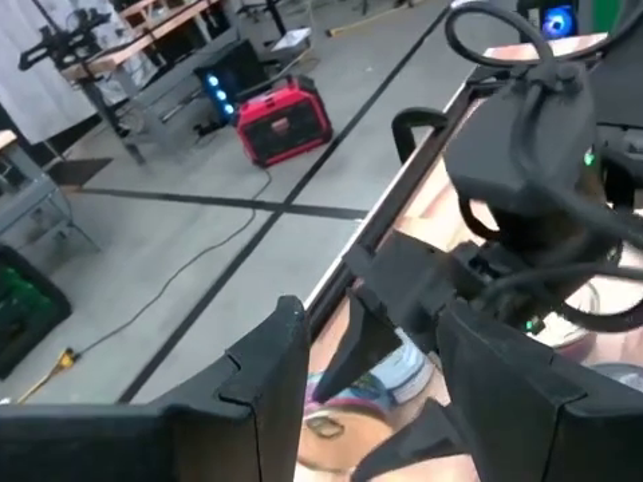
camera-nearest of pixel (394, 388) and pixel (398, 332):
pixel (398, 332)
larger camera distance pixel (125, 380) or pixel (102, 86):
pixel (102, 86)
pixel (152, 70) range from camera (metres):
3.4
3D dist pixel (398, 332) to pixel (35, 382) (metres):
2.4
